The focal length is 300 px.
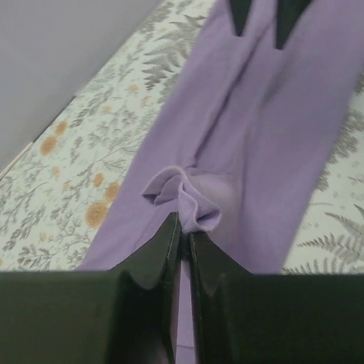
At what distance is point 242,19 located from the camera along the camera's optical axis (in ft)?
0.86

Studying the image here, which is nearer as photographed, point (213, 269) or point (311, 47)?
point (213, 269)

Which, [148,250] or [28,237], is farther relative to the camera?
[28,237]

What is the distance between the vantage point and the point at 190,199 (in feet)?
0.45

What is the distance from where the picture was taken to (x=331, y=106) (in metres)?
0.34

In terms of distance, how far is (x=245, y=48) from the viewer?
16.11 inches

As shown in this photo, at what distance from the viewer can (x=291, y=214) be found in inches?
12.28

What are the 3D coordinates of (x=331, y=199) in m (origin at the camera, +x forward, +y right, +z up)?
(0.300, 0.153, -0.018)

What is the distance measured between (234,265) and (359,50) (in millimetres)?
370

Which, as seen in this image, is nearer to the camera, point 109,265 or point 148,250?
point 148,250

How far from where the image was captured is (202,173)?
370 mm

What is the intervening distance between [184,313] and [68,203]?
0.848 feet

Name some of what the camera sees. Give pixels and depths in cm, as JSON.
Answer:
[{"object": "t-shirt", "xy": [252, 145], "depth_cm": 36.0}]

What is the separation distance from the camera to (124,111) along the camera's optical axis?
1.613ft

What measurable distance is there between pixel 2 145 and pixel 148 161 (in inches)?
13.56

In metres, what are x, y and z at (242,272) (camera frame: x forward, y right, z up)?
(0.079, 0.016, -0.024)

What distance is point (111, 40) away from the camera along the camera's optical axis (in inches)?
22.74

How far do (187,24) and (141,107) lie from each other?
0.543ft
